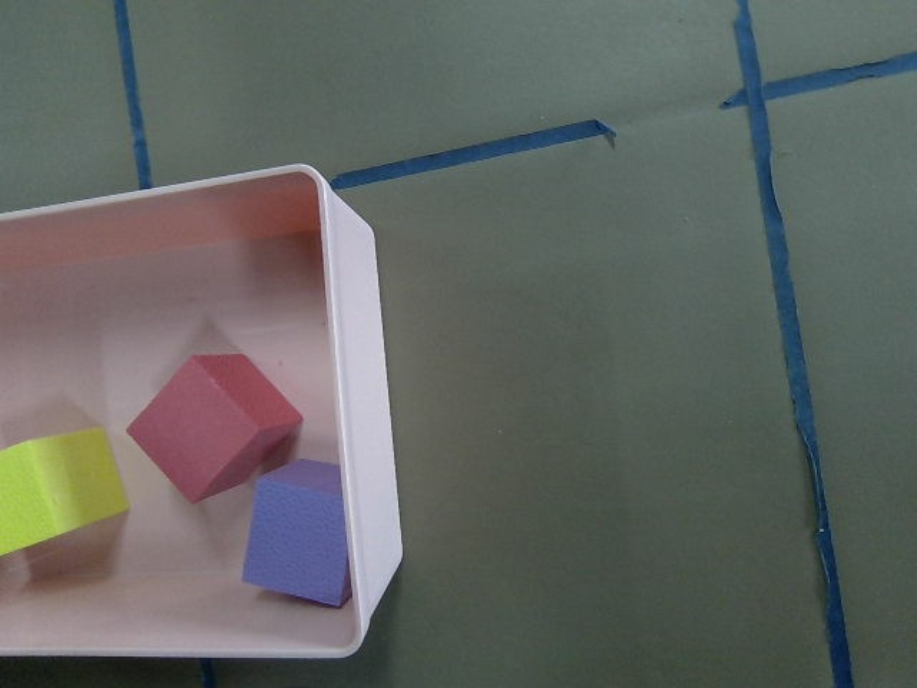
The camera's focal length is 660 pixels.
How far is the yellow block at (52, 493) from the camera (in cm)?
40.4
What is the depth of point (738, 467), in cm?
38.4
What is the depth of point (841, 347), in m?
0.374
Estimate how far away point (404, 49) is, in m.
0.424
